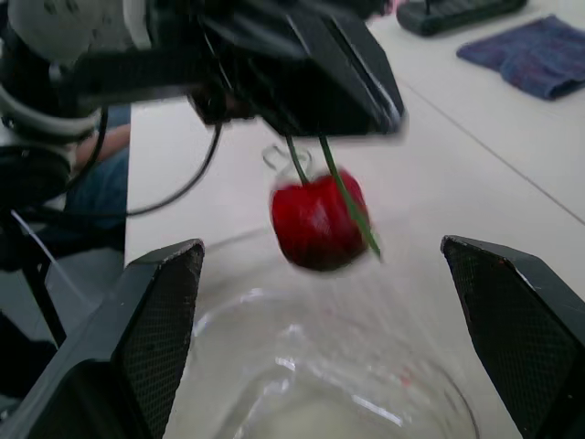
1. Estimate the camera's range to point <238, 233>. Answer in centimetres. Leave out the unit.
35
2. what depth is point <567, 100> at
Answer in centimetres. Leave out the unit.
41
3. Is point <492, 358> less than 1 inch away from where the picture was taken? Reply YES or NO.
NO
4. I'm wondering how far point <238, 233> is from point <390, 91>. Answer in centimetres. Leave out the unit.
29
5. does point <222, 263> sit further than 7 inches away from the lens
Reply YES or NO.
YES
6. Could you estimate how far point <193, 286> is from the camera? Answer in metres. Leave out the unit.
0.09
